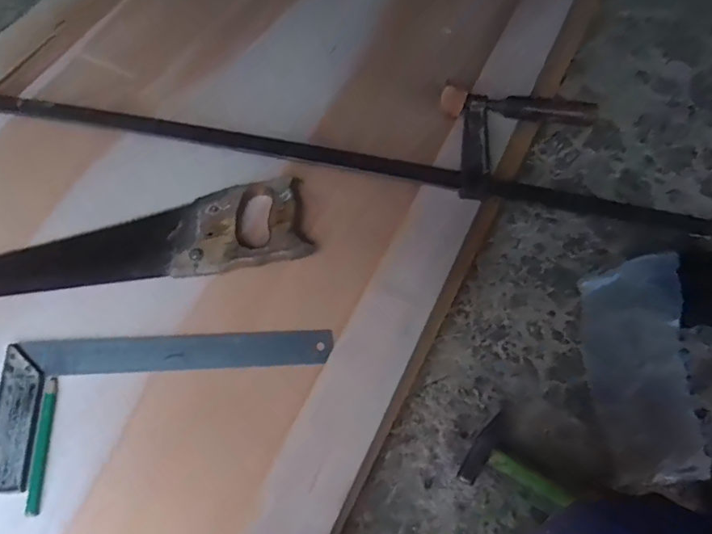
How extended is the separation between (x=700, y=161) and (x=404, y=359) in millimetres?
643

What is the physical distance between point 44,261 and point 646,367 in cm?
75.0

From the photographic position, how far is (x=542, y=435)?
1.986ft

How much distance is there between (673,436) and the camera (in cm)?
61.3

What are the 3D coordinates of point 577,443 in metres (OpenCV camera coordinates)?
(0.254, 0.207, 0.597)

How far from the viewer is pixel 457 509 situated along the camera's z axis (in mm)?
558

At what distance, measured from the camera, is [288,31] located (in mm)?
795

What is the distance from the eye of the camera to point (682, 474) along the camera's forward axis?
57.8 cm

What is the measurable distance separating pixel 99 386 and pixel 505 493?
462 mm

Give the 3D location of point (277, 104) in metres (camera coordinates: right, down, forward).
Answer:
(-0.128, -0.256, 0.818)

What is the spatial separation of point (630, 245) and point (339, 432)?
49.8 centimetres

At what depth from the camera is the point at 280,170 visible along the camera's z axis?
641 mm

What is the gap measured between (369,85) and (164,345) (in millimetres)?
444

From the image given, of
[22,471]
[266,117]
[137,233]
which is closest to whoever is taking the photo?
[22,471]

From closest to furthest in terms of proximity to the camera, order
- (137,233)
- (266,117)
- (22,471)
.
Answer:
(22,471) < (137,233) < (266,117)

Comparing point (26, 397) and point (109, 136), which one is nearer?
point (26, 397)

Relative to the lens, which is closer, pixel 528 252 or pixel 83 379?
pixel 83 379

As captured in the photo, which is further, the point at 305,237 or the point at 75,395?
the point at 305,237

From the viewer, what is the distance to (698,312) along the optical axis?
67.6 cm

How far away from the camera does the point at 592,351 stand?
665 millimetres

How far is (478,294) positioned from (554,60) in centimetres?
46.5

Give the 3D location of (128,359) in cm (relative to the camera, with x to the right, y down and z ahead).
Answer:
(-25.2, 10.3, 53.2)

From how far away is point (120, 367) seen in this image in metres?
0.528
